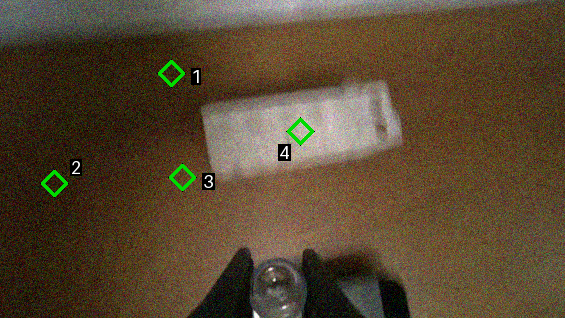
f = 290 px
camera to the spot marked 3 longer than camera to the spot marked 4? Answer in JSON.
{"estimate": true}
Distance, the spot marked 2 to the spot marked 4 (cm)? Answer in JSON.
{"estimate_cm": 27.5}
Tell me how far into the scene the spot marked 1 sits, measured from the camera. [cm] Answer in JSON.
{"estimate_cm": 34.7}
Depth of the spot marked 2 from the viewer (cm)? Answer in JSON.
{"estimate_cm": 31.1}
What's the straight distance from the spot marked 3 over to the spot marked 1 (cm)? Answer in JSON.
{"estimate_cm": 12.8}
